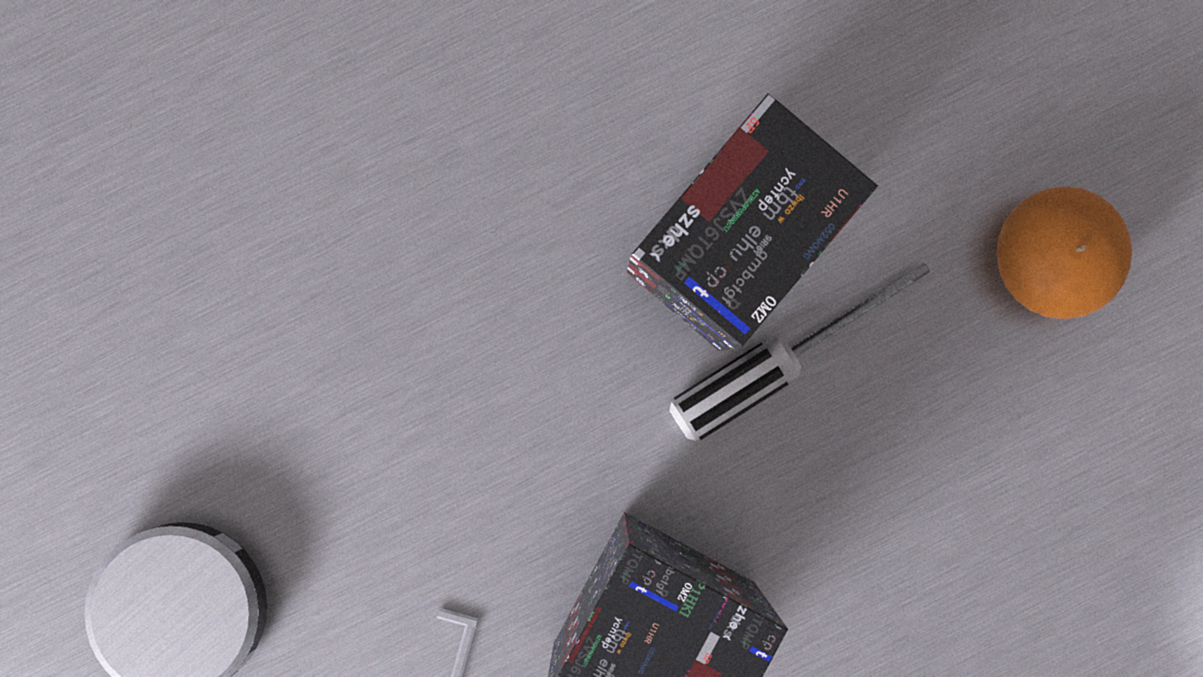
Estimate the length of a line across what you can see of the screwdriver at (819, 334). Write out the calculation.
Physical span ≈ 14.7 cm
Opposite edges: (679, 424), (927, 266)
Span in pixels = √((927 − 679)² + (424 − 266)²) = 294 px
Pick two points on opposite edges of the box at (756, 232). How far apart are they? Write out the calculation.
Physical span ≈ 6.1 cm
Opposite edges: (694, 180), (804, 273)
Span in pixels = √((804 − 694)² + (273 − 180)²) = 144 px
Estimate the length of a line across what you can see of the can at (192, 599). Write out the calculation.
Physical span ≈ 8.7 cm
Opposite edges: (86, 599), (266, 599)
Span in pixels = 266 − 86 = 180 px
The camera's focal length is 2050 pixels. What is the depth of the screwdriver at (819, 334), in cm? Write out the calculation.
Distance from the camera = focal length × physical span / span in pixels = 2050 × 14.7 / 294 = 102.5 cm
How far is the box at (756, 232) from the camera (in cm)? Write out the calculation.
Distance from the camera = focal length × physical span / span in pixels = 2050 × 6.1 / 144 = 86.8 cm
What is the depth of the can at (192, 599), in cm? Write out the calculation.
Distance from the camera = focal length × physical span / span in pixels = 2050 × 8.7 / 180 = 99.1 cm
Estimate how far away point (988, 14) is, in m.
1.038
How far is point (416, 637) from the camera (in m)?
1.034
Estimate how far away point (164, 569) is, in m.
0.999
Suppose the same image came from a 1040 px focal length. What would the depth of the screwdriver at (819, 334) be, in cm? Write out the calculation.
Distance from the camera = focal length × physical span / span in pixels = 1040 × 14.7 / 294 = 52.0 cm
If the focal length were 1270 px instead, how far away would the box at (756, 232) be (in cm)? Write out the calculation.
Distance from the camera = focal length × physical span / span in pixels = 1270 × 6.1 / 144 = 53.8 cm
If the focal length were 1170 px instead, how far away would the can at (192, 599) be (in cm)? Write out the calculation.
Distance from the camera = focal length × physical span / span in pixels = 1170 × 8.7 / 180 = 56.5 cm
